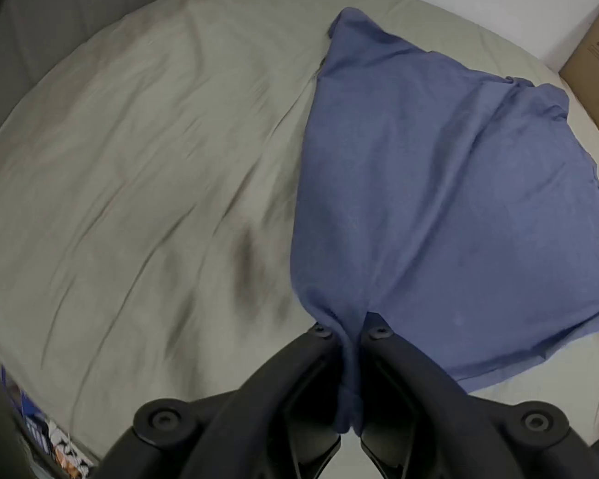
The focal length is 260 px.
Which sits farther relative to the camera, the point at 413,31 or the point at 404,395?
the point at 413,31

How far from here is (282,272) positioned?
0.595 ft

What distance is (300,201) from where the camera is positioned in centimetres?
19.6

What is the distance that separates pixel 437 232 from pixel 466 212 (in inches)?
1.89

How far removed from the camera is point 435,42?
37.7 centimetres

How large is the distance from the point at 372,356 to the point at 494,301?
0.174m

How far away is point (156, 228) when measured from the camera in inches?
7.37

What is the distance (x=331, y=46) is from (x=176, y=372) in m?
0.401

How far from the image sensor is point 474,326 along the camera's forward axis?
0.172 meters

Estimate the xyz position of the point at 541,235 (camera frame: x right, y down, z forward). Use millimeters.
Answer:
(266, 6, 204)

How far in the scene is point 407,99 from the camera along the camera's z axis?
10.45 inches

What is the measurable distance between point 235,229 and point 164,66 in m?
0.267

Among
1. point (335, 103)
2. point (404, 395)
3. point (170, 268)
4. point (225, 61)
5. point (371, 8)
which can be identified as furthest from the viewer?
point (371, 8)

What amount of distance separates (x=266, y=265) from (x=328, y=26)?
0.421 meters

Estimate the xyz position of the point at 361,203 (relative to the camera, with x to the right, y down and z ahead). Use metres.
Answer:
(0.048, -0.028, 0.198)

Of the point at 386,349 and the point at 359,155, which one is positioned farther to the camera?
the point at 359,155

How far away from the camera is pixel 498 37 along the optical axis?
0.528m

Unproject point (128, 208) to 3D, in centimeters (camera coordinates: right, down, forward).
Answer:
(-14.5, -2.0, 19.1)

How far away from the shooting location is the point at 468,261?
195 millimetres

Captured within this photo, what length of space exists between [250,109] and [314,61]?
13.1 centimetres

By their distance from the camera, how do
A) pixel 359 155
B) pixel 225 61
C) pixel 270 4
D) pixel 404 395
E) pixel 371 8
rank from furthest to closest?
1. pixel 371 8
2. pixel 270 4
3. pixel 225 61
4. pixel 359 155
5. pixel 404 395

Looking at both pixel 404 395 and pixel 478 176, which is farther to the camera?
pixel 478 176

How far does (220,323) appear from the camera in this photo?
0.542 ft
